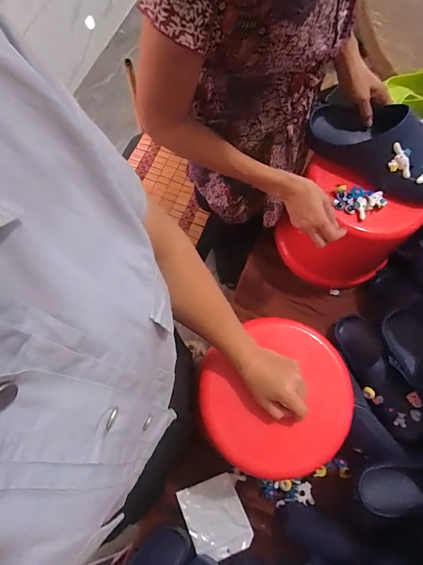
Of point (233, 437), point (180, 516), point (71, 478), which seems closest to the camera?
point (71, 478)

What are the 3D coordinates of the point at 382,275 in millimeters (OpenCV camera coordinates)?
(403, -16, 800)

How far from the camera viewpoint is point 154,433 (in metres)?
0.337

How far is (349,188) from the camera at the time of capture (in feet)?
2.105

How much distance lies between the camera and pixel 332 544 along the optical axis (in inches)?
24.47

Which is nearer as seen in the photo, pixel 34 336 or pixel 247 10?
pixel 34 336

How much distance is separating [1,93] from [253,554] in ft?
2.787

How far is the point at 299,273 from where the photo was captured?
0.867 m

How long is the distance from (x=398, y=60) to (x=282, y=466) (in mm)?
1215

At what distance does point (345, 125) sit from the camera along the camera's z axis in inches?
25.99

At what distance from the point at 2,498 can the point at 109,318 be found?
0.366 feet

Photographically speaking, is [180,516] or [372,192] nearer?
[372,192]

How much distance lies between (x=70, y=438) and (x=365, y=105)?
2.230 feet

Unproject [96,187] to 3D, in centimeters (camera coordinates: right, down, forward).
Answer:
(-7.7, -6.4, 23.7)

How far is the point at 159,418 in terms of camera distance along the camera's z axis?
34.1 cm

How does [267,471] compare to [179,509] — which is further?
[179,509]

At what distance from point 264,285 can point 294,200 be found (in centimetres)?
32.4

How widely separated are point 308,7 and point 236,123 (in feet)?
0.620

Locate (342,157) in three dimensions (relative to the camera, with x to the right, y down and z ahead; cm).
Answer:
(25.0, -23.6, 65.0)

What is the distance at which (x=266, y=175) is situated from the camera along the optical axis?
566 mm

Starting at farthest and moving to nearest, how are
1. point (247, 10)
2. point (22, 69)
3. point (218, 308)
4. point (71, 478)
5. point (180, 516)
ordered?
1. point (180, 516)
2. point (218, 308)
3. point (247, 10)
4. point (71, 478)
5. point (22, 69)

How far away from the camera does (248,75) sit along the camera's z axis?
0.467 m

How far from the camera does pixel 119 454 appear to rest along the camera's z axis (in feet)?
0.842
